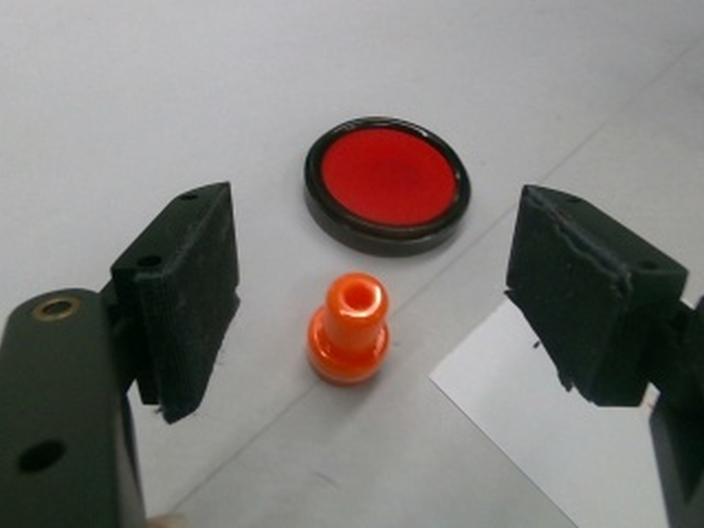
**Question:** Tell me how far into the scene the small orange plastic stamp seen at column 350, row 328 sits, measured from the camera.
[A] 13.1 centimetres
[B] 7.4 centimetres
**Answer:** A

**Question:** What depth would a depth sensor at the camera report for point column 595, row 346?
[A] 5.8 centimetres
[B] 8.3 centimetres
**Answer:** B

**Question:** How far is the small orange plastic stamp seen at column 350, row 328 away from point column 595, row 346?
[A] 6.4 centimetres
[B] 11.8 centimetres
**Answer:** A

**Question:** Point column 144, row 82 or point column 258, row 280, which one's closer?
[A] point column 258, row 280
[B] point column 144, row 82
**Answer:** A

